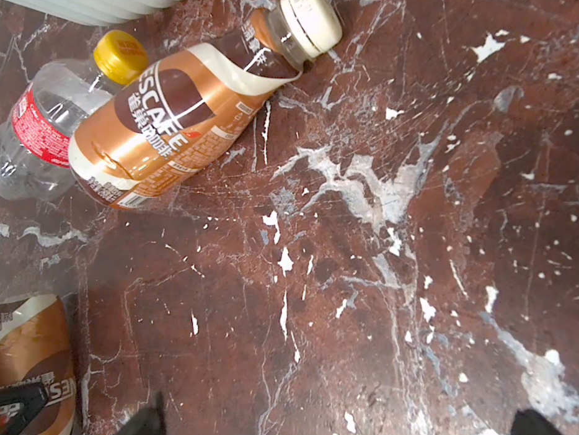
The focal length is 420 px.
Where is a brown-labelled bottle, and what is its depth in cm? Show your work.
Location: (159, 132)
Edge pixels: (81, 185), (331, 6)
Span in the image = sqrt((331 - 81)^2 + (185 - 6)^2) = 307 px
Physical span: about 16.2 cm
Depth = focal length * physical span / span in the image = 420 * 16.2 / 307 = 22.2 cm
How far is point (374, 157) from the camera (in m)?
0.21
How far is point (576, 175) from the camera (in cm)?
16.0
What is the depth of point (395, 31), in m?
0.20
